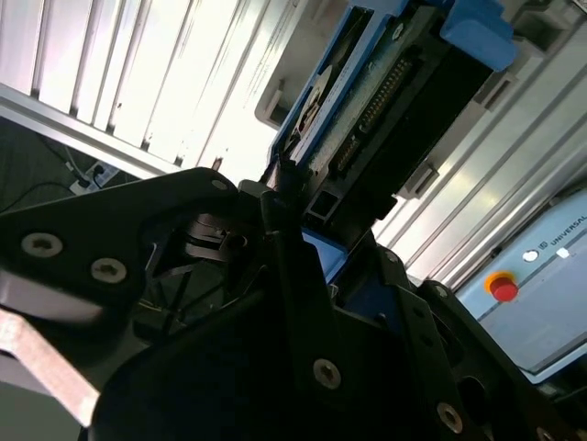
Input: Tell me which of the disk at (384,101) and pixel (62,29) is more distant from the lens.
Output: pixel (62,29)
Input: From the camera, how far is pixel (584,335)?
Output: 50.3 cm
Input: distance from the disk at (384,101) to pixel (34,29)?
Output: 39.8 cm
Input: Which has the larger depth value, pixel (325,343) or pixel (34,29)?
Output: pixel (34,29)
